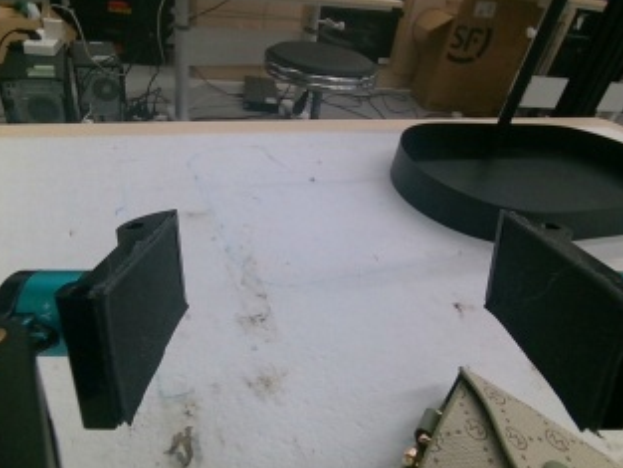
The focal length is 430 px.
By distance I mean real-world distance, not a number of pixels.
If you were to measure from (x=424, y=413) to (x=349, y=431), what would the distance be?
32 mm

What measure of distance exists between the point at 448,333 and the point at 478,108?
2.914 m

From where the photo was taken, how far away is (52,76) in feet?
4.122

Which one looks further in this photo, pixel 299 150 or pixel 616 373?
pixel 299 150

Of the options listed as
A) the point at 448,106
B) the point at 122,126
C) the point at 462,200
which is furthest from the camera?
the point at 448,106

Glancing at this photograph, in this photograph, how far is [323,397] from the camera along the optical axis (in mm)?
193

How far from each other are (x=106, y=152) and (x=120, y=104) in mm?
1367

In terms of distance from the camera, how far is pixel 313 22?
2.062 m

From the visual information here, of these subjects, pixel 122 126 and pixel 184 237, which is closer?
pixel 184 237

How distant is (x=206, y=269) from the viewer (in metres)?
0.248

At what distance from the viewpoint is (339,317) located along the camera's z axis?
0.771 feet

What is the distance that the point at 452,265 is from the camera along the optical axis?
291mm

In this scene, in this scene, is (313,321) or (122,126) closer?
(313,321)

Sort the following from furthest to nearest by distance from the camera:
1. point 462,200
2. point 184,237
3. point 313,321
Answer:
point 462,200 > point 184,237 > point 313,321

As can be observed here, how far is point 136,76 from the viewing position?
2.180 meters

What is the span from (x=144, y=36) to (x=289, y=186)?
2505 millimetres

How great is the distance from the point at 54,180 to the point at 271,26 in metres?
1.985

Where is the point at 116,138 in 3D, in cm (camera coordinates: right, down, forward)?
(-16.8, -8.2, 36.5)

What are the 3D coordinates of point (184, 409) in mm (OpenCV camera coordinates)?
(-53, 73, 178)

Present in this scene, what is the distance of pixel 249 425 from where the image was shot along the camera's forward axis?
0.177 m

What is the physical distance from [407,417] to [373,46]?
3.028 meters

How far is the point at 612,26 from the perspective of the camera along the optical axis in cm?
134.2

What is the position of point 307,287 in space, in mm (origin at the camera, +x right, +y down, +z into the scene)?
(-3, 31, 251)
